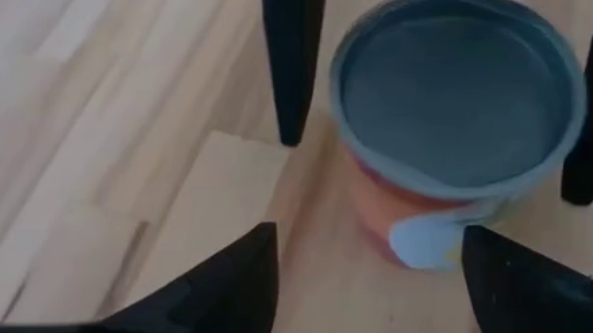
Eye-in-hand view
**Question:** Between pixel column 83, row 22 and pixel column 149, row 131, which is nearer the lens?
**Answer:** pixel column 149, row 131

**Question:** Between pixel column 474, row 267 and pixel column 83, row 74, which is nearer the lens?
**Answer:** pixel column 474, row 267

**Question:** Between pixel column 4, row 39 and pixel column 481, row 212, which is nearer the lens?
**Answer:** pixel column 481, row 212

